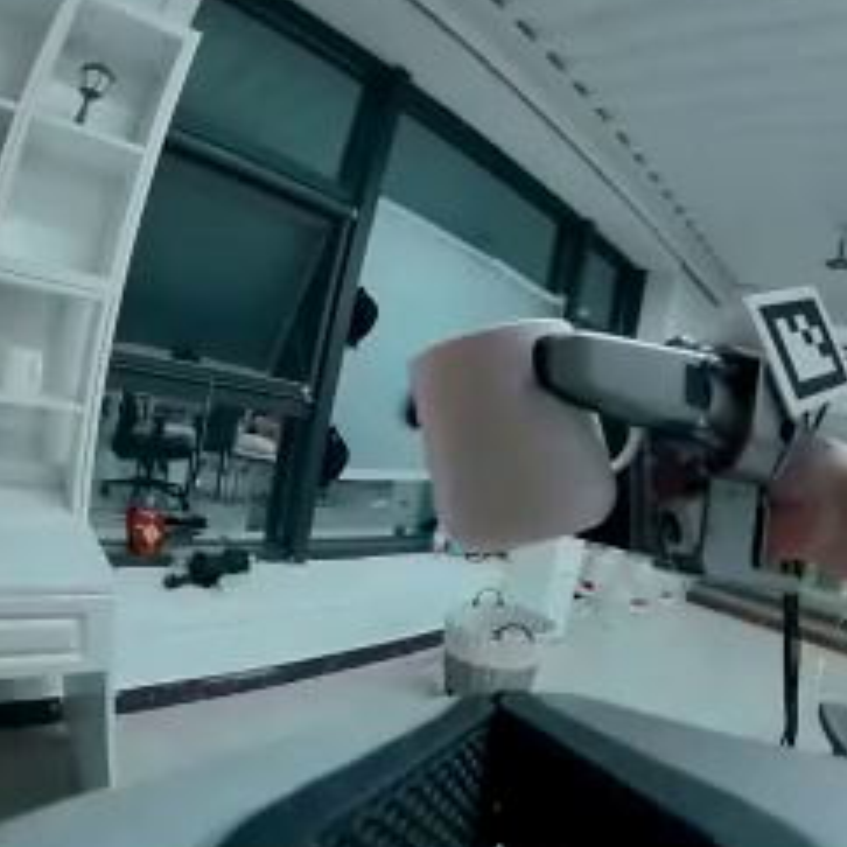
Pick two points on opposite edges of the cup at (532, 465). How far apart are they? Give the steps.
Real size ≈ 9.6 cm
Edges: (498, 328), (552, 542)
Size in the image = √((552 − 498)² + (542 − 328)²) = 221 px
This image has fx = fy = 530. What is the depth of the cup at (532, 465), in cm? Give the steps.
Distance from the camera = focal length × real size ÷ size in the image = 530 × 9.6 ÷ 221 = 23.0 cm
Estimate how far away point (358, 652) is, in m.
2.10
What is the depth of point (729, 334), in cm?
26.3
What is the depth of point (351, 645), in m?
2.09
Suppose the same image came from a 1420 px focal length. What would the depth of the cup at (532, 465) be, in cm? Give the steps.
Distance from the camera = focal length × real size ÷ size in the image = 1420 × 9.6 ÷ 221 = 61.7 cm
